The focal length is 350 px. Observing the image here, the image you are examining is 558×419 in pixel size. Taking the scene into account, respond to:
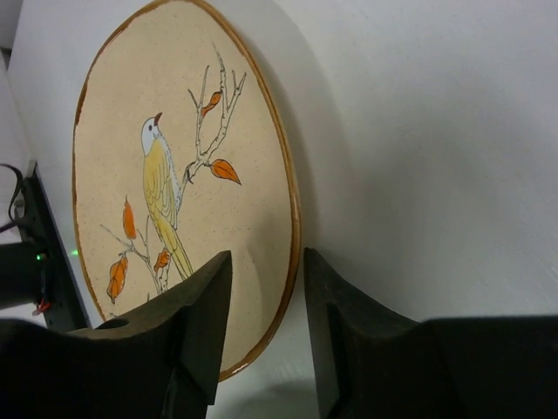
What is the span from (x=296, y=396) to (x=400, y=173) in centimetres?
10.8

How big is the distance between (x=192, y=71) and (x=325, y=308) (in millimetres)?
143

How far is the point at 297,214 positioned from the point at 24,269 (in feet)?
0.99

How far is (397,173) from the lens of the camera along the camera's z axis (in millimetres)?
120

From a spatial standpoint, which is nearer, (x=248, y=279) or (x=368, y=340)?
(x=368, y=340)

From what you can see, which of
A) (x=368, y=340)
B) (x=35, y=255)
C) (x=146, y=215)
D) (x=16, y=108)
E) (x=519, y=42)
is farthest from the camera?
(x=16, y=108)

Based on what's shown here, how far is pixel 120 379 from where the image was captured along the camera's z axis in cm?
5.2

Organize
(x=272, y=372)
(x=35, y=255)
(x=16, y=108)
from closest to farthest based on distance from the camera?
(x=272, y=372) → (x=35, y=255) → (x=16, y=108)

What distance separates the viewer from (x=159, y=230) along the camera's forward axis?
0.21m

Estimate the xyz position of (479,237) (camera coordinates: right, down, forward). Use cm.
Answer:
(6.1, 0.8, 10.5)

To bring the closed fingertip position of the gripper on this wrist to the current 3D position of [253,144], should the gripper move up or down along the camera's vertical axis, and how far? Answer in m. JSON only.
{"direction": "up", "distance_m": 0.049}

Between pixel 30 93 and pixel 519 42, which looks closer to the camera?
pixel 519 42

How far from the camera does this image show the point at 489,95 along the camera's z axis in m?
0.10

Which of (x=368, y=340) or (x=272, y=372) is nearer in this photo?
(x=368, y=340)

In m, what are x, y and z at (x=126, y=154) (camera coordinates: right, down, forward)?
(-0.100, -0.037, 0.224)

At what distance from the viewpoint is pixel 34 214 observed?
0.35m

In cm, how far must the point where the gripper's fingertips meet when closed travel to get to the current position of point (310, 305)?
3.4

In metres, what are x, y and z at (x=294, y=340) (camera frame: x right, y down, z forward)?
(0.006, 0.057, 0.153)

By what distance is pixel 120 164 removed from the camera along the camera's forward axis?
22.9cm

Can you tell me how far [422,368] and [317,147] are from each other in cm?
11.2

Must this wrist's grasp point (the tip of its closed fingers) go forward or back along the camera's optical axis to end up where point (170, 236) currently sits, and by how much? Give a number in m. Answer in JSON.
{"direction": "forward", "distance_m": 0.051}

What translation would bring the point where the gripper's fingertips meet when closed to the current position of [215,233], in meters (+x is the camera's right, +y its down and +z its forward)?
(-0.028, -0.008, 0.025)

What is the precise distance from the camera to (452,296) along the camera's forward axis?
0.364 ft

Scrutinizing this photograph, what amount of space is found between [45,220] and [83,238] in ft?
0.37

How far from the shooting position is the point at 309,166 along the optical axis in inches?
5.59

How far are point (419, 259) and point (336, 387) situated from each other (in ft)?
0.21

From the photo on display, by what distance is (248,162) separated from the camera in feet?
0.51
